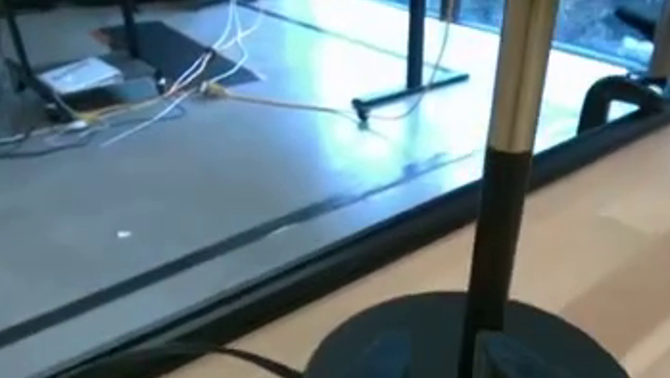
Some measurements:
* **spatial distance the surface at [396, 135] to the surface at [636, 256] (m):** 2.46
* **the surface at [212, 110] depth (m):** 3.07
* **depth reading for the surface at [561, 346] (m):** 0.28
